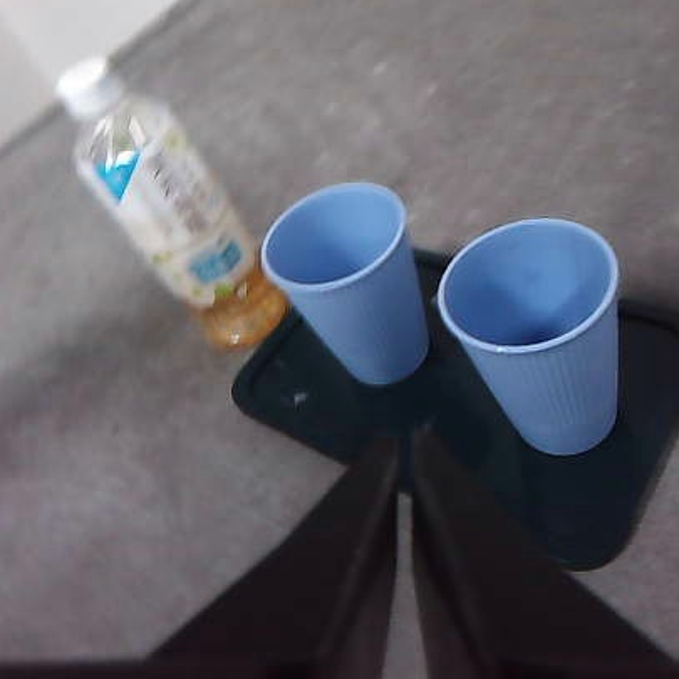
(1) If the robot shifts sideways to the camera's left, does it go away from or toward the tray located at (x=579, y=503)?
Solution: Away from
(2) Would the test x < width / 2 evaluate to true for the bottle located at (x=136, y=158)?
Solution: Yes
